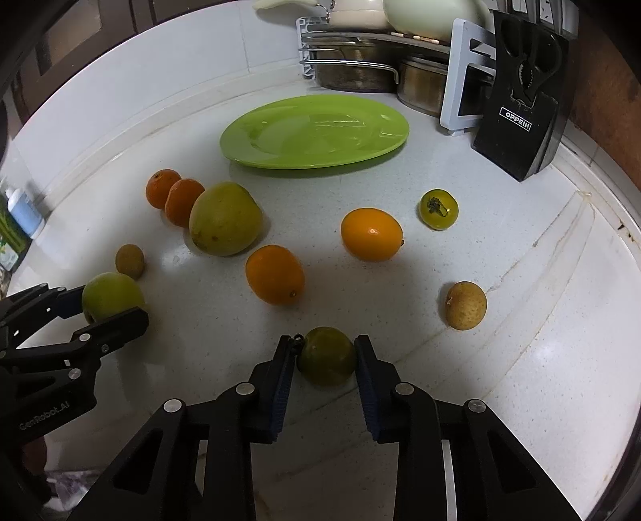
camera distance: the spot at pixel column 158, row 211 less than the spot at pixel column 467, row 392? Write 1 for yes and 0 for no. 0
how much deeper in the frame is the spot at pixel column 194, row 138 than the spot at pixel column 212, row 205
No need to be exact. Just about 17 cm.
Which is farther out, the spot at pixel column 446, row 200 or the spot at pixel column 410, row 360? The spot at pixel column 446, row 200 is further away.
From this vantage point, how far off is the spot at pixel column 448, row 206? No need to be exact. Somewhere near 15 cm.
